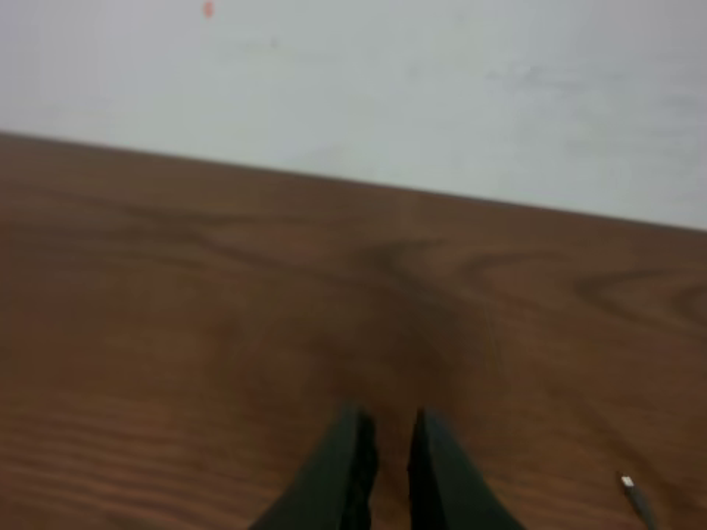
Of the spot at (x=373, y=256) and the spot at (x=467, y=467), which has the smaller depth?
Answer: The spot at (x=467, y=467)
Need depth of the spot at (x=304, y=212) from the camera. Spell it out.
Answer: Forty-nine centimetres
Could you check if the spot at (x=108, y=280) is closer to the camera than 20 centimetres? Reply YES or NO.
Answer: NO
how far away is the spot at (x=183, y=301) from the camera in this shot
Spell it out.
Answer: Forty-two centimetres
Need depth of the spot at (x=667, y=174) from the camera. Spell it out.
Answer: Forty-four centimetres
